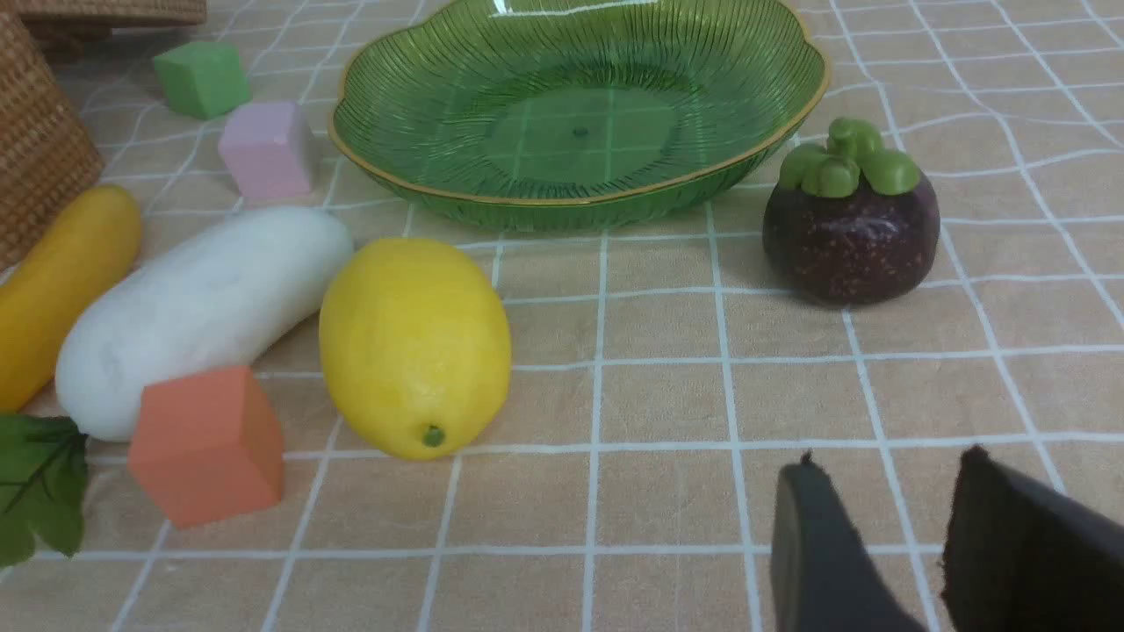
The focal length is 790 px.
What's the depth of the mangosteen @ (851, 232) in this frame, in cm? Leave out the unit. 28.1
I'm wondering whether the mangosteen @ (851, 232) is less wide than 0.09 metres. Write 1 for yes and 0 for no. 1
